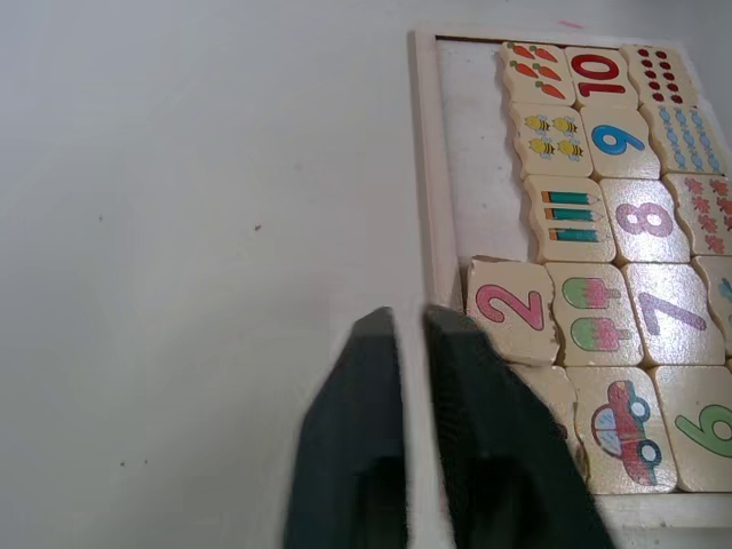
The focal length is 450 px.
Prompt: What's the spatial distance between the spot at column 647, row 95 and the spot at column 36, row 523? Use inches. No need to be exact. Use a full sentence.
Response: In the real scene, the spot at column 647, row 95 and the spot at column 36, row 523 are separated by 10 inches, point to point.

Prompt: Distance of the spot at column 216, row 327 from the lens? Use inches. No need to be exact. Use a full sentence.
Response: The spot at column 216, row 327 has a depth from the camera of 6 inches.

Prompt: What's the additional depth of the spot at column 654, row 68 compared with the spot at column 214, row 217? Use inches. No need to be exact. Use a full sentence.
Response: Behind the spot at column 214, row 217, at a greater camera distance, sits the spot at column 654, row 68, by 2 inches.

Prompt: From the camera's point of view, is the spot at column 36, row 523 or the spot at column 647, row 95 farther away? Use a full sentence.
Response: Of the spot at column 647, row 95 and the spot at column 36, row 523, the one with the larger depth is the spot at column 647, row 95.

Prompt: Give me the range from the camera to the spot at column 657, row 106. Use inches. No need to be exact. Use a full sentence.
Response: From the viewpoint of this photo, the spot at column 657, row 106 is 7 inches away.

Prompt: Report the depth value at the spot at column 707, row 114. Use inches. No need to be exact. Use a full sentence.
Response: From the look of it, the spot at column 707, row 114 is 8 inches from the camera.

